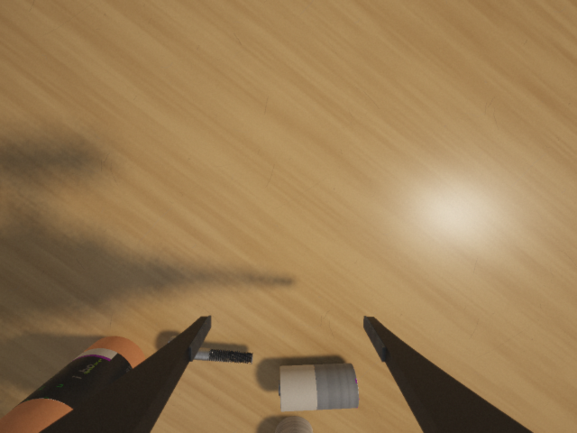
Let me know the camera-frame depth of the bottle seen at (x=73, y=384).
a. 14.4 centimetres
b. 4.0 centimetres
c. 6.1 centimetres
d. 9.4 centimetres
a

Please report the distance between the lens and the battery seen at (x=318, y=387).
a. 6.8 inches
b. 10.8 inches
a

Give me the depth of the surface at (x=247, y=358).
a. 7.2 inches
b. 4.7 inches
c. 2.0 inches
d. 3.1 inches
a

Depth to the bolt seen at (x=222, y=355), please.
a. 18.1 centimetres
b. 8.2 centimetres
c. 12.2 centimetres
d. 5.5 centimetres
a

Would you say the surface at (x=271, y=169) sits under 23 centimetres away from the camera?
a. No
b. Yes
b

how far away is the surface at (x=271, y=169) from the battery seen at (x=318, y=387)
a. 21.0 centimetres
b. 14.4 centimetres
b

